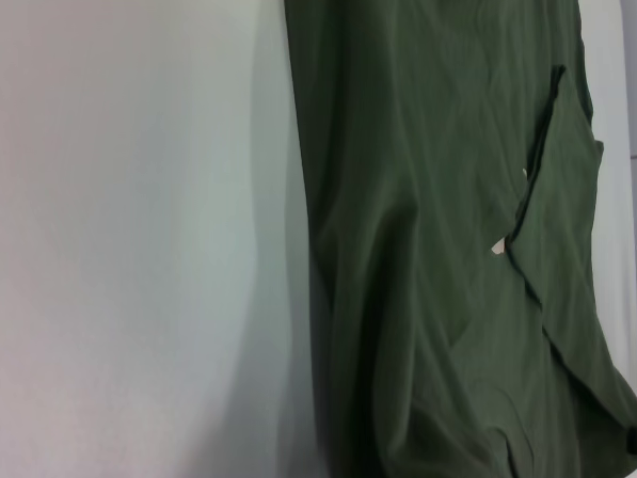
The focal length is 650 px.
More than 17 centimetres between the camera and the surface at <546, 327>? yep
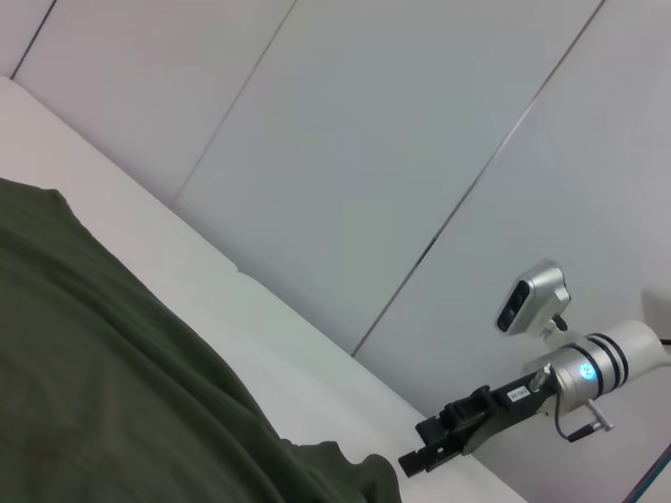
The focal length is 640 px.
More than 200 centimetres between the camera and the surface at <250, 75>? nope
